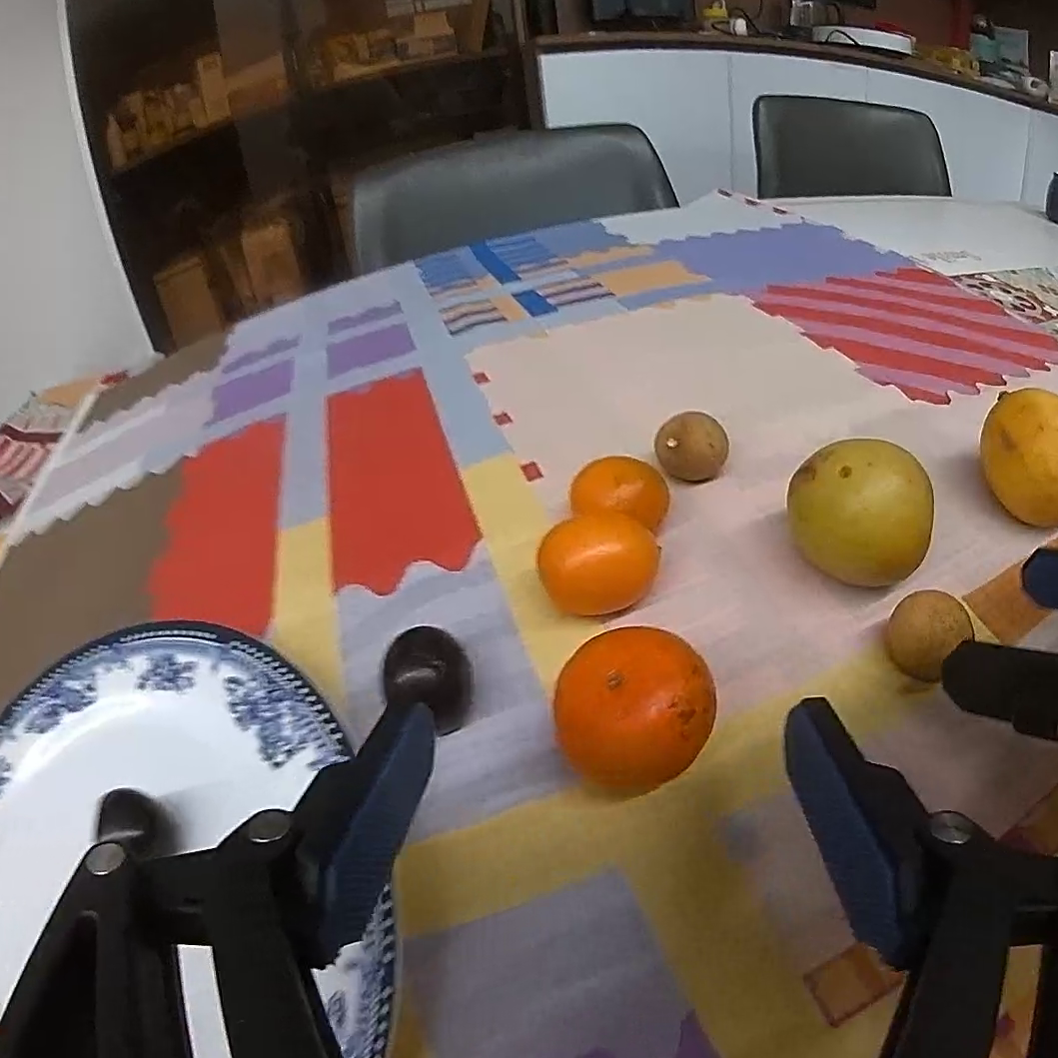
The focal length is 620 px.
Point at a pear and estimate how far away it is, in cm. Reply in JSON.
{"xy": [861, 511], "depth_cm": 17.1}
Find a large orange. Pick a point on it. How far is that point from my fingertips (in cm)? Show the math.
Where the fingertips would meet: at (607, 708), depth ≈ 13.1 cm
Large orange: at (633, 705), depth ≈ 13.7 cm
Forward = object depth − fingertip depth = 13.7 − 13.1 = 0.6 cm
Right of the fingertips ≈ 0.6 cm
Down from the fingertips ≈ 0.1 cm
Distance = √(forward² + right² + down²) = √(0.6² + 0.6² + 0.1²) = 0.9 cm
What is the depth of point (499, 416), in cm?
29.7
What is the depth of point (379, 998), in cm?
10.3
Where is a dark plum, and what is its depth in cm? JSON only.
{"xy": [429, 675], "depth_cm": 16.1}
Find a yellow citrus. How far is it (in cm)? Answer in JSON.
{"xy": [1041, 456], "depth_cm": 18.6}
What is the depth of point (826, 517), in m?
0.18
